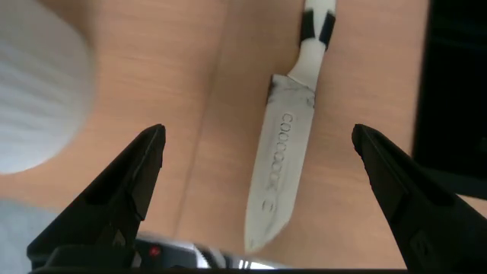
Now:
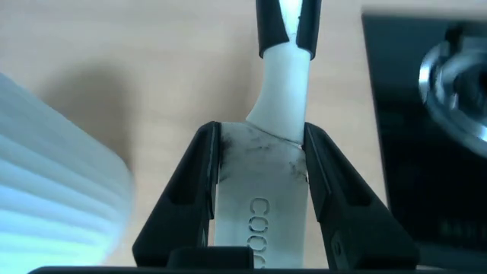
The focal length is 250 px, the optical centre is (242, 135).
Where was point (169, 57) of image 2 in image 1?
out of view
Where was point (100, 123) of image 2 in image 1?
out of view
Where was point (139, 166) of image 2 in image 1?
[102, 40]
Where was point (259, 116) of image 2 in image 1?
moved
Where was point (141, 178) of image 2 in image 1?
[104, 55]
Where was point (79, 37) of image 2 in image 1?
out of view
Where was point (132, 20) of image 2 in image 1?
out of view
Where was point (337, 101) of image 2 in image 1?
out of view
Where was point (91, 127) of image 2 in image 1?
out of view
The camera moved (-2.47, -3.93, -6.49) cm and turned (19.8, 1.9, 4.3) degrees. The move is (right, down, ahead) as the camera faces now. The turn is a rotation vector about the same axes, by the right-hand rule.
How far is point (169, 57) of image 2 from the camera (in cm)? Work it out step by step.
In image 1: out of view, so can't triangulate
Depth ~ 46.8 cm
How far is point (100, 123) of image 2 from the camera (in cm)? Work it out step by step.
In image 1: out of view, so can't triangulate
Depth ~ 39.8 cm
